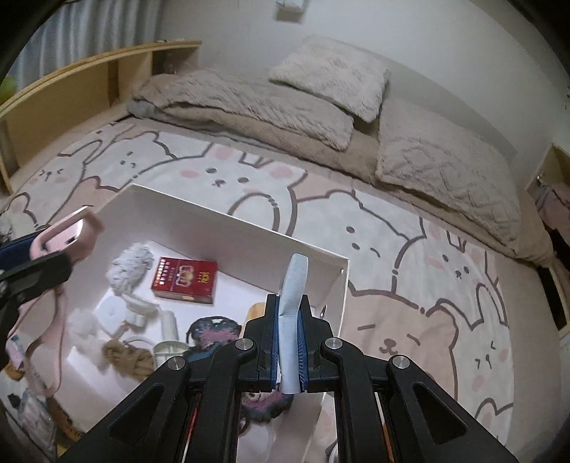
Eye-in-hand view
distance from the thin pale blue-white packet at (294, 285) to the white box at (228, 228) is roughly 15.9 centimeters
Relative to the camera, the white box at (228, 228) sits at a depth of 24.4 centimeters.
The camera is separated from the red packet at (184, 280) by 27.1 centimeters.
